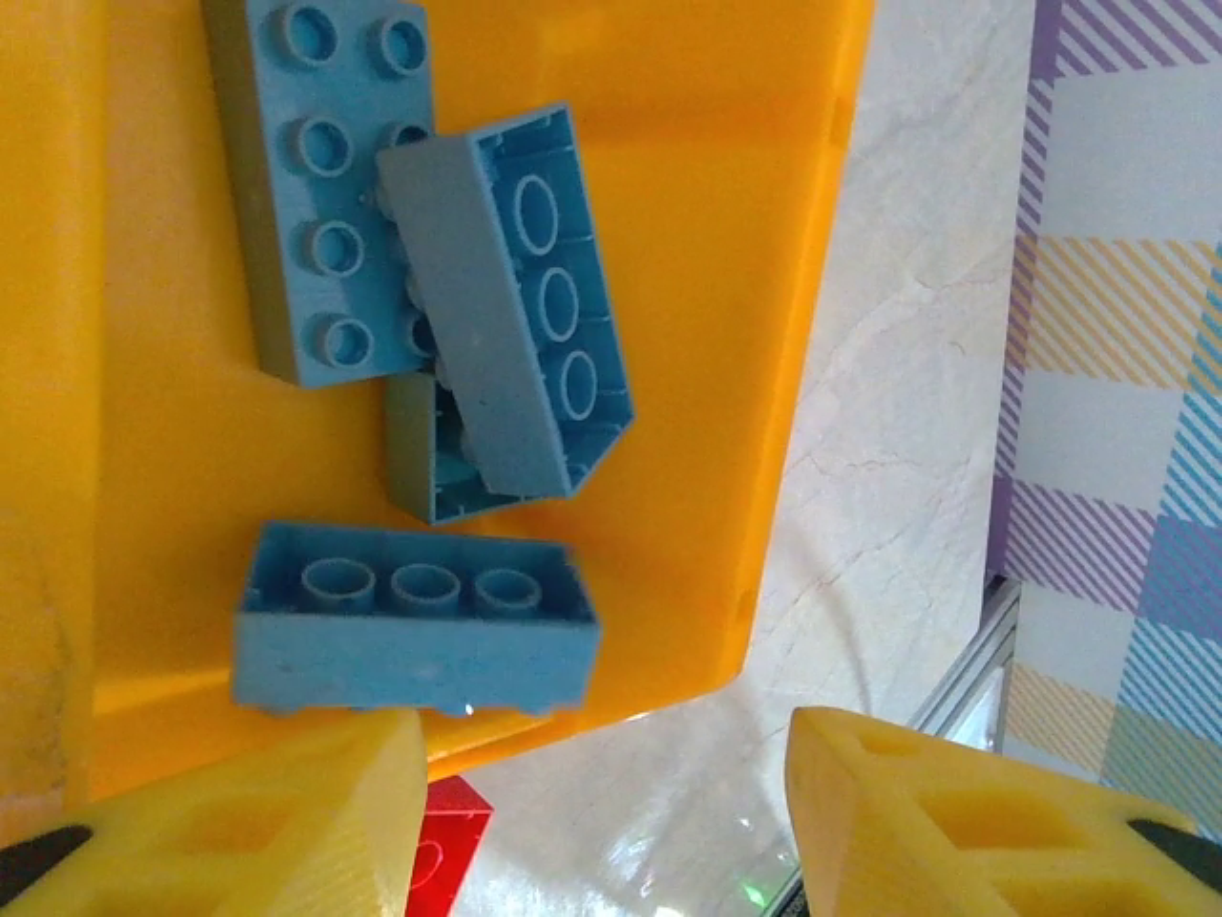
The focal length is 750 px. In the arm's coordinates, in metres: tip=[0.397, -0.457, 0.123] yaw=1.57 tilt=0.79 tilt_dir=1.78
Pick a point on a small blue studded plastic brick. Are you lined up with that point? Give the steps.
Small blue studded plastic brick: pixel (363, 619)
Where the gripper would land if it went straight down: (371, 591)
Error right in the picture: about -0.004 m
Error up in the picture: about -0.002 m
Picture right, in the arm's axes = (cos(yaw), sin(yaw)) = (cos(1.57), sin(1.57)) = (0.001, 1.000)
Picture up, in the arm's axes = (-sin(yaw), cos(yaw)) = (-1.000, 0.001)
Move = error right * picture right + error up * picture up = -0.004 * (0.001, 1.000) + (-0.002) * (-1.000, 0.001) = (0.002, -0.004) m
Target = tip + move = (0.397, -0.457) + (0.002, -0.004) = (0.399, -0.461) m
Distance to move = sqrt(0.002^2 + (-0.004)^2) = 0.004 m
Lined up (within 0.02 m)? 0.004 < 0.02, so yes
